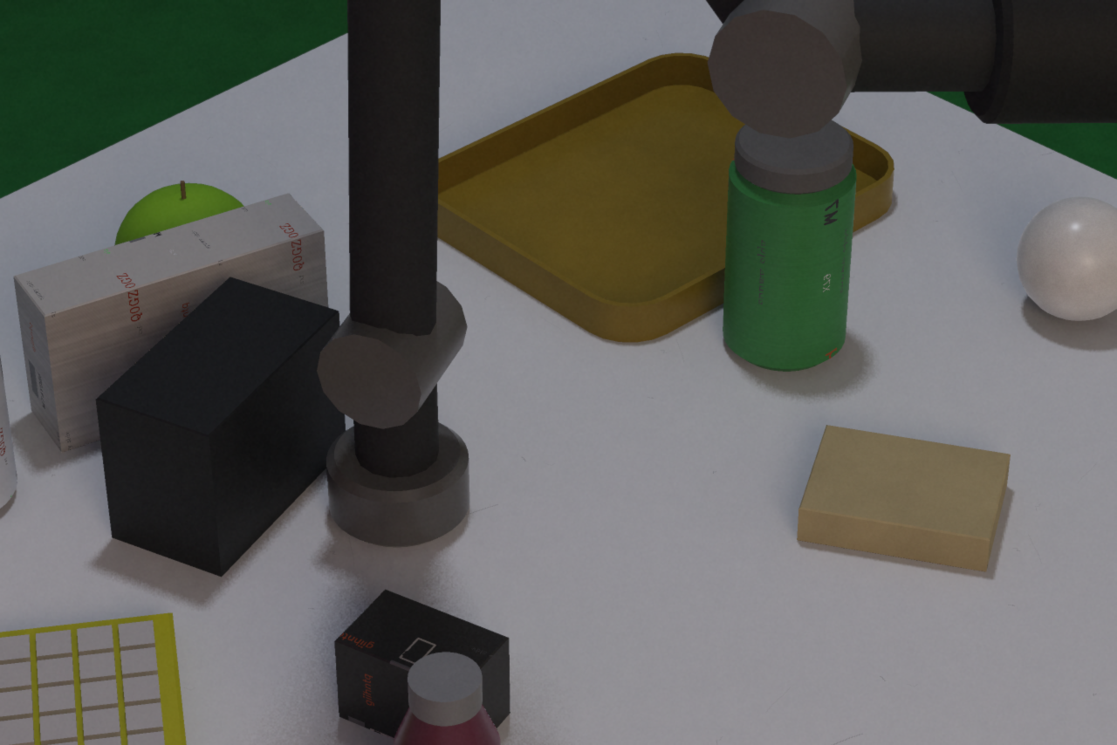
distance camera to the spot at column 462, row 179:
5.6ft
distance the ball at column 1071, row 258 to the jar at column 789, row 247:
0.5ft
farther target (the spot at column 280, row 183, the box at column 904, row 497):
the spot at column 280, row 183
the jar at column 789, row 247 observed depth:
5.0ft
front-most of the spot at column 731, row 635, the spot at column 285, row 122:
the spot at column 731, row 635
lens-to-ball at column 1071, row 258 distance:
5.1ft
